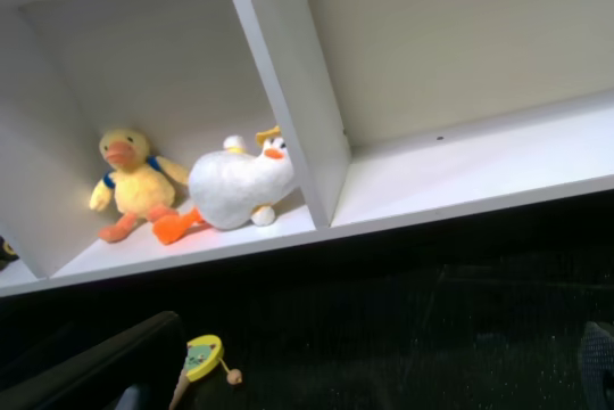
(1) What's the depth to the plush duck @ (131, 182), in millimetres? A rough figure will do.
Solution: 431 mm.
(2) Is the plush duck @ (131, 182) to your left, gripper-wise?
Solution: Yep.
